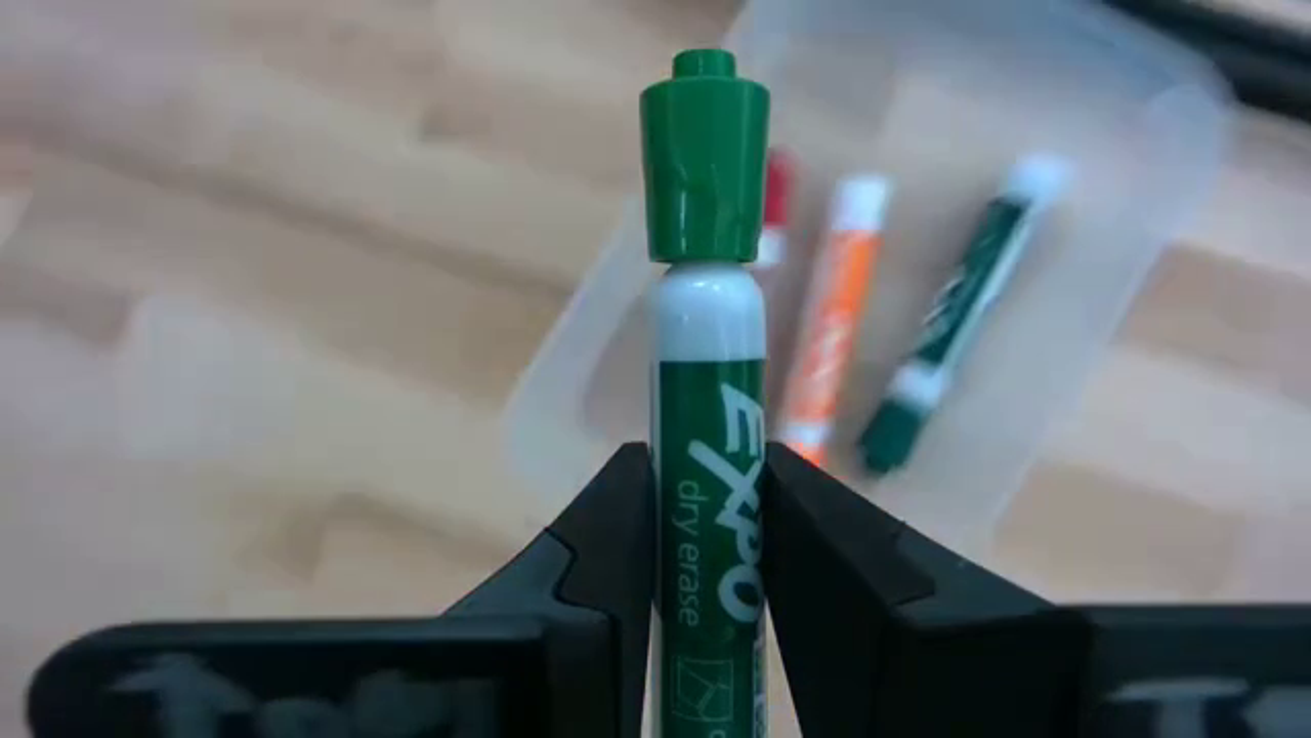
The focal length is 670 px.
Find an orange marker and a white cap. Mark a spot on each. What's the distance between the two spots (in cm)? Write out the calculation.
Orange marker: pixel (844, 267), depth ≈ 22.6 cm
White cap: pixel (863, 193), depth ≈ 22.7 cm
Gap in the image plane ≈ 2.6 cm
Depth gap = 22.7 − 22.6 = 0.1 cm
Straight-line distance = √(gap in the image plane² + depth gap²) = √(2.6² + 0.1²) = 2.6 cm
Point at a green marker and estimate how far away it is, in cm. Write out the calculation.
Pixel: (703, 109)
Edges: (654, 393), (760, 393)
Size in pixels = 760 − 654 = 106 px
Real size ≈ 1.5 cm
Distance = focal length × real size / size in pixels = 670 × 1.5 / 106 = 9.5 cm
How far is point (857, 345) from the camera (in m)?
0.240
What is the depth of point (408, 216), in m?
0.248
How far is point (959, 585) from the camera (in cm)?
6.4
